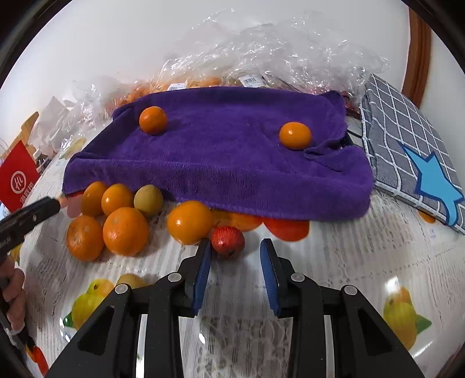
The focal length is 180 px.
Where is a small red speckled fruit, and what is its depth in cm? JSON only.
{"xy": [228, 242], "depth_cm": 10.8}
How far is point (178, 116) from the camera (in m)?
0.260
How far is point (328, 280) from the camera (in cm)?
10.5
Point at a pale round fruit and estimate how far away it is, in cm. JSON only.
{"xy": [149, 197], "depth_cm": 13.5}
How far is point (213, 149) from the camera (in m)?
0.196
